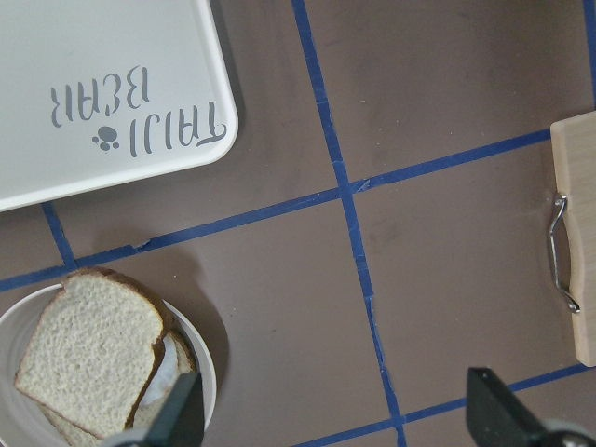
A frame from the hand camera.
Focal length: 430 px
Input: Width of the bread located at (94, 354) please.
Output: 10.2 cm
Input: What's the camera's distance to the bread located at (94, 354)?
Output: 34.7 cm
